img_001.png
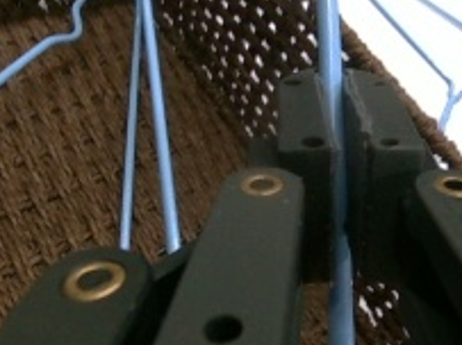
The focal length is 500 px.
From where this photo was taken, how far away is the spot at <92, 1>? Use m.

0.338 metres

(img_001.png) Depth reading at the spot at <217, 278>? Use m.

0.062 metres

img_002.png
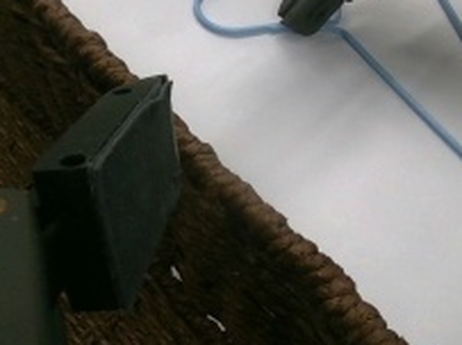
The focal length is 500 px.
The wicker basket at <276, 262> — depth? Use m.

0.126 metres

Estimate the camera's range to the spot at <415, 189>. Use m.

0.276 metres

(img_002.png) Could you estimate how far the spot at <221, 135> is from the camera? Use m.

0.282 metres

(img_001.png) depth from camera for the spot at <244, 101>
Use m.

0.291 metres

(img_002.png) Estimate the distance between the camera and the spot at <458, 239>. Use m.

0.262 metres

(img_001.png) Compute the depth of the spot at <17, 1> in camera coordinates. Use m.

0.318 metres

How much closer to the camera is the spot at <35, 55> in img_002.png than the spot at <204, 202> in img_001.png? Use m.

0.084 metres

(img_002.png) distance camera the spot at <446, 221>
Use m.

0.267 metres

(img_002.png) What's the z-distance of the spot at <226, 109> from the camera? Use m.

0.291 metres

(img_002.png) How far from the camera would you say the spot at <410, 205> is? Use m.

0.270 metres

